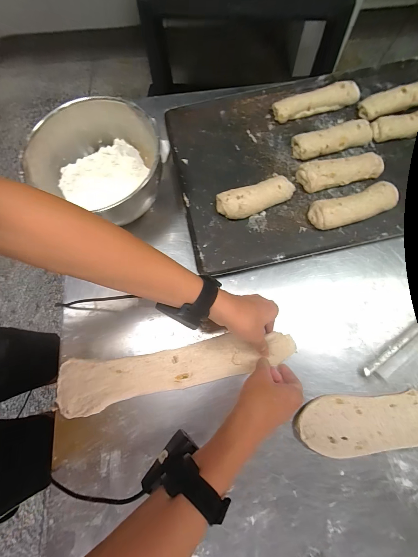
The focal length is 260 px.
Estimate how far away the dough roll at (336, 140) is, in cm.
53.0
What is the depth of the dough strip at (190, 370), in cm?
42.2
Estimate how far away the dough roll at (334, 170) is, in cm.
51.0
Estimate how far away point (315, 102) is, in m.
0.542
